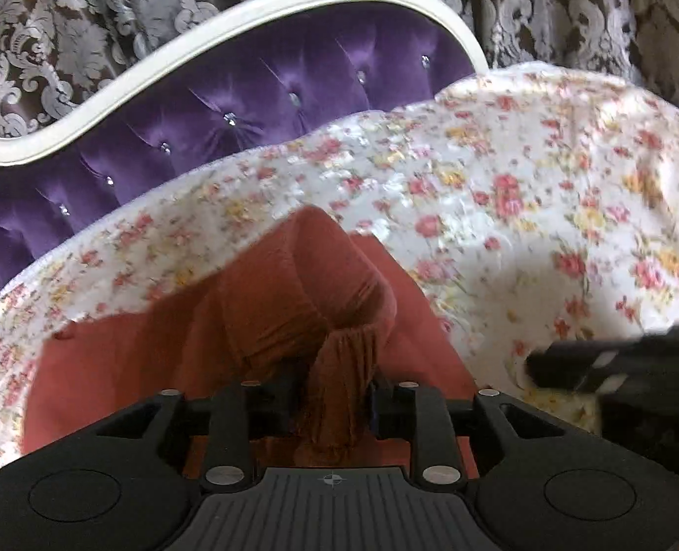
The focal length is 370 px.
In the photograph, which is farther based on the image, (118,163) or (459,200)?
(118,163)

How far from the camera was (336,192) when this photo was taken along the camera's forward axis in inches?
13.15

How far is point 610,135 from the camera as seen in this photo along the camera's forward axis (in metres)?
0.311

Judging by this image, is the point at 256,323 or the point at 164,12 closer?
the point at 256,323

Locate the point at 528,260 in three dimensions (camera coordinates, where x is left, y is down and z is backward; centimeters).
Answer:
(-12.9, -1.1, -22.7)

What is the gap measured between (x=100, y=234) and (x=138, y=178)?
0.316 ft

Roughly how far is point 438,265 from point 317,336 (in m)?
0.131

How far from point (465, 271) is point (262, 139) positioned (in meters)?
0.337

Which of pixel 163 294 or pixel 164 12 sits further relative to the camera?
pixel 164 12

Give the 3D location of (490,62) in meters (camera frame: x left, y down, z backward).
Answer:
(-0.265, -0.375, -0.528)

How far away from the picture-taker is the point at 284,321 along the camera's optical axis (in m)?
0.144

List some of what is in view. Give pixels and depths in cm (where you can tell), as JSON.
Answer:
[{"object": "rust-red pants", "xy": [138, 349]}, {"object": "purple tufted sofa", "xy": [247, 118], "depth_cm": 43.6}, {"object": "floral sheet", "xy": [531, 190], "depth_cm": 27.6}]

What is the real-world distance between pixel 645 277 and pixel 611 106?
32.6 cm

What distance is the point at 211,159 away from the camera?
1.480 feet

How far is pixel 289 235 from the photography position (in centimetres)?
16.6

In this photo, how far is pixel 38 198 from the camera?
15.96 inches

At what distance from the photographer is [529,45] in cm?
50.9

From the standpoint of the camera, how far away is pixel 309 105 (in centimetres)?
44.8
